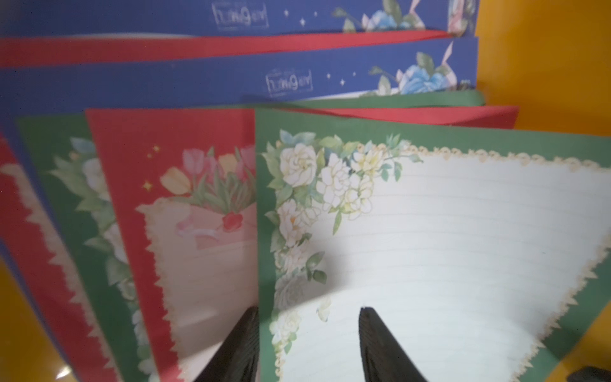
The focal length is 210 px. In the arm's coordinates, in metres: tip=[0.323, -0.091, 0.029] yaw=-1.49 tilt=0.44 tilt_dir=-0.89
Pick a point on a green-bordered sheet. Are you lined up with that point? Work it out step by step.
Green-bordered sheet: at (446, 248)
Spot straight below the gripper: (302, 303)
Offset right in the image ≈ 0.070 m
Offset up in the image ≈ 0.021 m
Image right, in the arm's axes = (cos(yaw), sin(yaw)) = (cos(-1.49), sin(-1.49)) = (0.081, -0.997)
Image up, in the arm's axes = (-sin(yaw), cos(yaw)) = (0.997, 0.081)
Move = offset right · image right + offset up · image up = 0.070 · (0.081, -0.997) + 0.021 · (0.997, 0.081) = (0.027, -0.068) m
Goal = tip + move = (0.323, -0.091) + (0.027, -0.068) = (0.350, -0.159) m
Distance to move = √(0.027² + (-0.068)²) = 0.073 m
Lined up (within 0.02 m)? 0.073 ≥ 0.02, so no
